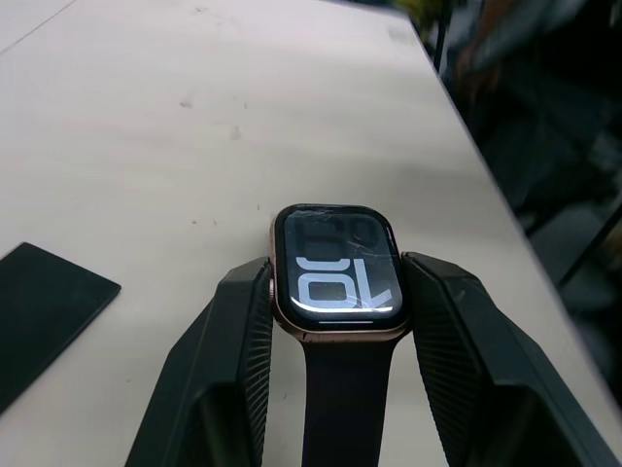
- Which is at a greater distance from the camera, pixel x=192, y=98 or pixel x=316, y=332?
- pixel x=192, y=98
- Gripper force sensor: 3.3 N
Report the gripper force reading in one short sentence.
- The gripper force sensor reads 3.3 N.
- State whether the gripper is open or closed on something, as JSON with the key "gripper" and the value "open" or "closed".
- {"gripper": "closed"}
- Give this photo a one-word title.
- Smartwatch
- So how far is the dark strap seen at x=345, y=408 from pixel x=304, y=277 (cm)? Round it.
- 3 cm
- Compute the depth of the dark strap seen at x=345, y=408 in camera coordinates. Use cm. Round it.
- 9 cm
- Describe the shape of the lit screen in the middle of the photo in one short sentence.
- It is a square with rounded corners.
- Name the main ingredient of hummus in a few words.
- Cooked chickpeas
